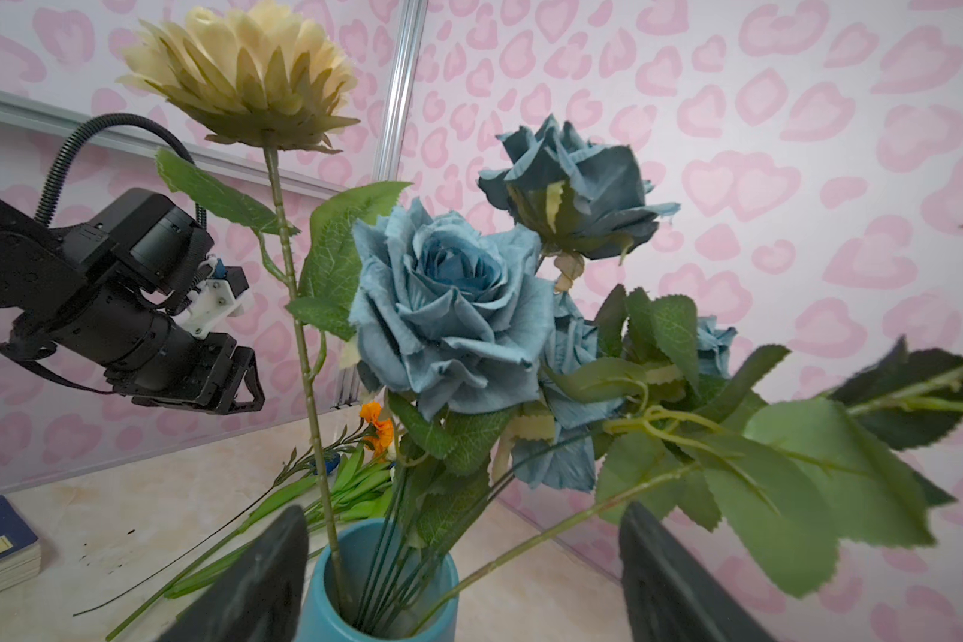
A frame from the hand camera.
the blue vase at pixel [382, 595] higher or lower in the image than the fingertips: lower
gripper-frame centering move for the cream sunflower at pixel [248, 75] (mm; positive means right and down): [-94, -90]
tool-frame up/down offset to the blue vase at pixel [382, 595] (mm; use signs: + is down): 138
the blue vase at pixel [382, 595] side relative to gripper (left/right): left
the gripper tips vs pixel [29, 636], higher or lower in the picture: higher
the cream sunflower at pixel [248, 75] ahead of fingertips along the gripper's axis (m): 0.143
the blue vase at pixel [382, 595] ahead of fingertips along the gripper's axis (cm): 6.1
